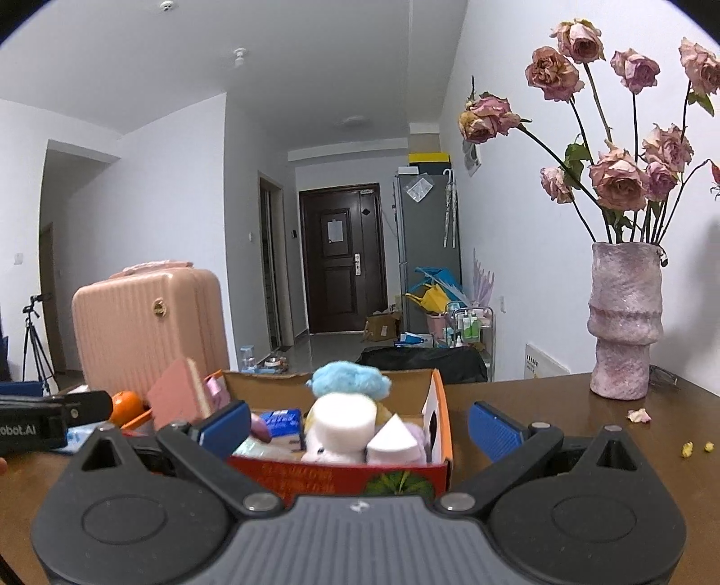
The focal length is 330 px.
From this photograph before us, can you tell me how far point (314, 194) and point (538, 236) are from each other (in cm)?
404.8

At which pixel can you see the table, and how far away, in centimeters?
(540, 405), 44.4 centimeters

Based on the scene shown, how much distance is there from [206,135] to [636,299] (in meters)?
3.232

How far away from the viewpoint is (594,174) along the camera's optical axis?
0.272m

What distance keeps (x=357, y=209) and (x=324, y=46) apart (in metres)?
2.799

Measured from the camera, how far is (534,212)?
1.187m

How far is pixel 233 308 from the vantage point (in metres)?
2.777

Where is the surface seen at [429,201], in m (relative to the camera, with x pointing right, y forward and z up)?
(0.613, 2.842, 1.115)

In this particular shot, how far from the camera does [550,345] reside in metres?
1.149

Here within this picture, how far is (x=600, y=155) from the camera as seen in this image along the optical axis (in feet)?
0.883

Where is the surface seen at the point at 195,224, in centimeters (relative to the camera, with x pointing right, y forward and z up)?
(-146.1, 260.2, 88.7)

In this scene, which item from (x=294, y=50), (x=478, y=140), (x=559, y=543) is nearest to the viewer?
(x=559, y=543)

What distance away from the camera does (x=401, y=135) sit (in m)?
3.940

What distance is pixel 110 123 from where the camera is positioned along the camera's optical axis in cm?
219.9

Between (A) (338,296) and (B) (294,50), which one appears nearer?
(B) (294,50)

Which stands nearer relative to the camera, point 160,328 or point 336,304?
point 160,328

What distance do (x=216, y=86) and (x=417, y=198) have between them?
7.020ft

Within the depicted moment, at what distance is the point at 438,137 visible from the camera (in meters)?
3.260
